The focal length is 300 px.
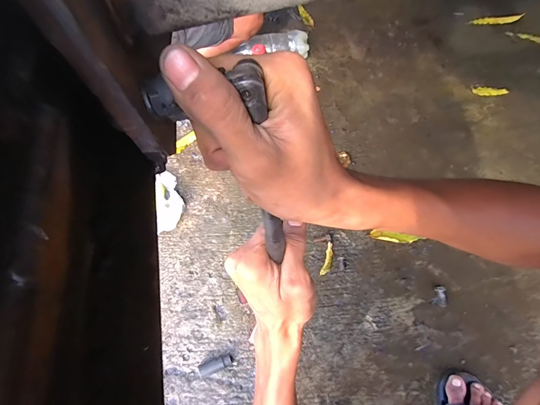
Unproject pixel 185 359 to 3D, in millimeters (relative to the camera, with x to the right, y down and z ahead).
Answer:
(-172, 320, 616)

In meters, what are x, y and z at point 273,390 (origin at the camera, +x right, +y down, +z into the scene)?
(0.003, 0.170, 0.275)

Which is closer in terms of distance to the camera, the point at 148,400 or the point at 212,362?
the point at 148,400

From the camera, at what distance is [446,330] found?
64.8 cm

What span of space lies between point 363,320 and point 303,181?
0.591 meters

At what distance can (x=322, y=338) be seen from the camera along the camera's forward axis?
0.636 metres

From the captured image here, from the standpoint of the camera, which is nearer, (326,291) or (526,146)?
(326,291)

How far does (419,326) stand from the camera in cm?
64.8

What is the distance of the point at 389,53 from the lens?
106.0 cm

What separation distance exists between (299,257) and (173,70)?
0.174m

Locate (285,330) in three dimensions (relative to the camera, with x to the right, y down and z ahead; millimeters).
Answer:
(14, 116, 274)

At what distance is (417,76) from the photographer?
1.018 metres

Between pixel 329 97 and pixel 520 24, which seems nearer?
pixel 329 97

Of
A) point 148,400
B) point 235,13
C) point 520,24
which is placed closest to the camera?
point 148,400

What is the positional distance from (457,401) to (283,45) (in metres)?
1.030

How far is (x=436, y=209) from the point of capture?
0.691 feet

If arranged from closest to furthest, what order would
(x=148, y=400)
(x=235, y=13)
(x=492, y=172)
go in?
1. (x=148, y=400)
2. (x=235, y=13)
3. (x=492, y=172)

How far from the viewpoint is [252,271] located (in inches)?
9.79

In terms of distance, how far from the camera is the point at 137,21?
13.8 cm

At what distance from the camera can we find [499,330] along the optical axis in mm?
647

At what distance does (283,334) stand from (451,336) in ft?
1.789

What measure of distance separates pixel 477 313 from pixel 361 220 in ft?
2.164

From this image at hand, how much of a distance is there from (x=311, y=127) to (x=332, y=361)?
597 mm
